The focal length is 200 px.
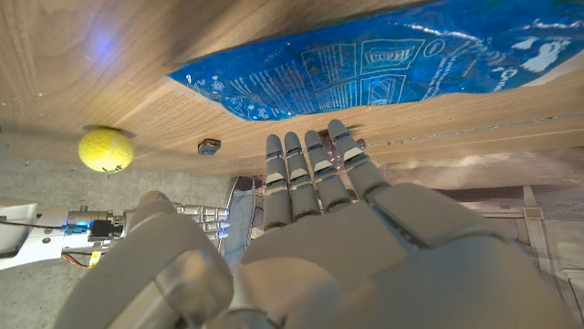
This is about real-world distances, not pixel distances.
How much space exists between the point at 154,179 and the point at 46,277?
40.3cm

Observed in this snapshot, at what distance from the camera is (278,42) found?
0.452ft

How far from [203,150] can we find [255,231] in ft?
2.264

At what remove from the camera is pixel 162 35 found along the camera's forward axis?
0.138 m

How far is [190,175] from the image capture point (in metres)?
1.001

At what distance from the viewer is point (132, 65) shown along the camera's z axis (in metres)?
0.170

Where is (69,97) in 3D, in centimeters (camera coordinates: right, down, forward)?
(-24.4, -7.4, 22.7)

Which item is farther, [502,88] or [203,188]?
[203,188]

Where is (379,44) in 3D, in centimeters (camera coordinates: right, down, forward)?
(5.9, -7.4, 13.1)

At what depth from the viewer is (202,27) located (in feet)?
0.430

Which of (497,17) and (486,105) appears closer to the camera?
(497,17)

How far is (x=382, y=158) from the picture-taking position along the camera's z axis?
568 millimetres

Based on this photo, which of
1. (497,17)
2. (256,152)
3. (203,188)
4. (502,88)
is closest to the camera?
(497,17)

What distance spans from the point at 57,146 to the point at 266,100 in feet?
1.860

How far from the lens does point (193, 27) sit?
131 mm

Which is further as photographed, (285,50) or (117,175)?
(117,175)

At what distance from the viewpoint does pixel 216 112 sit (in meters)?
0.265

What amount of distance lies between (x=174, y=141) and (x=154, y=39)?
29.4 centimetres

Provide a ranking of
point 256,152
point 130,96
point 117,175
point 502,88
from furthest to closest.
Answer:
1. point 117,175
2. point 256,152
3. point 130,96
4. point 502,88

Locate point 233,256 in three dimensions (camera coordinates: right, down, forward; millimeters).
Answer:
(-286, 417, 1064)

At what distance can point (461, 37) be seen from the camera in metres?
0.125

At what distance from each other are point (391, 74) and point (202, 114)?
226mm

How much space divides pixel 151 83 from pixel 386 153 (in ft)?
1.578
